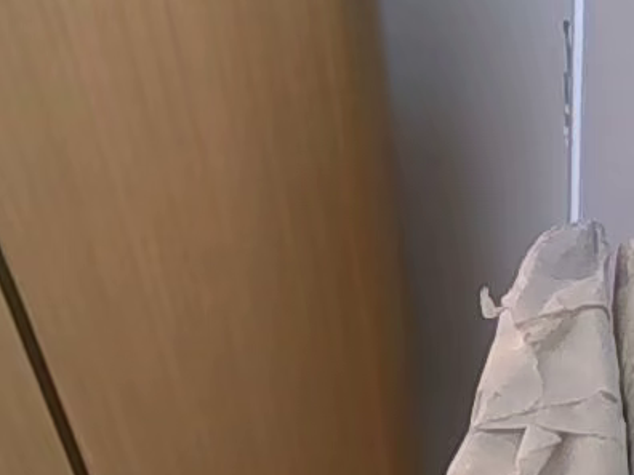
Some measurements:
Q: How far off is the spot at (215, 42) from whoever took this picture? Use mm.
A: around 369 mm
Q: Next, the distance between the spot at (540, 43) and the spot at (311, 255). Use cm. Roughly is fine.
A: around 15 cm
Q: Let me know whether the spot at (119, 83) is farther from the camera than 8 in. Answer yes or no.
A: yes
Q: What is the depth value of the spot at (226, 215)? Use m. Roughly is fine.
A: around 0.41 m
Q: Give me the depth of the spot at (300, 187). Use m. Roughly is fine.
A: around 0.39 m
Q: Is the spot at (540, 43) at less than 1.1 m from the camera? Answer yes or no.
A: yes
